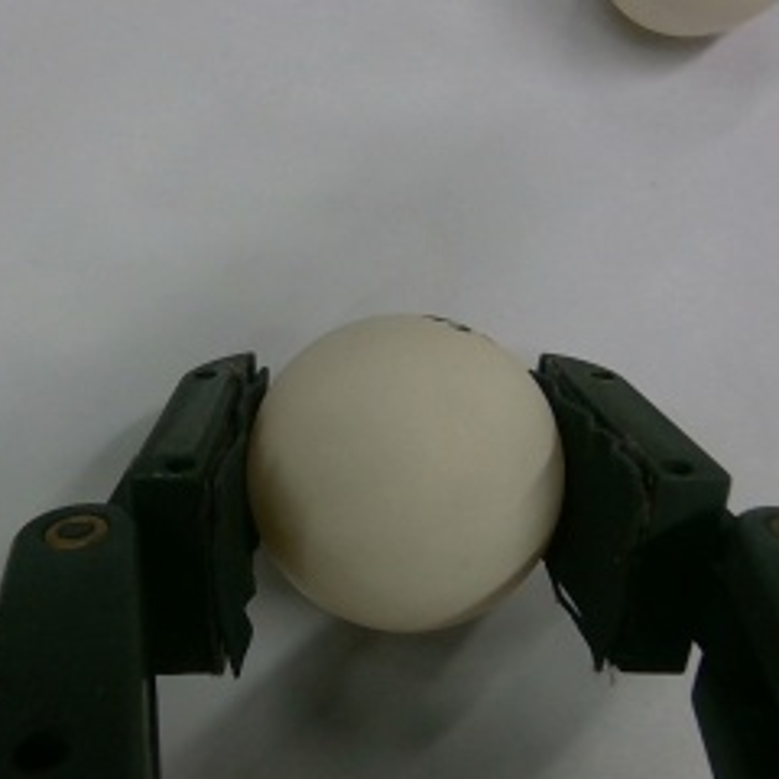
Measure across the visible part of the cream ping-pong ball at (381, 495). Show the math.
Physical span ≈ 3.4 cm
Opposite edges: (294, 583), (517, 360)
Span in pixels = √((517 − 294)² + (583 − 360)²) = 315 px
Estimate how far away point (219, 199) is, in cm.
13.0
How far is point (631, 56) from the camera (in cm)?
14.0
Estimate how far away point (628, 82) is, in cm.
13.8
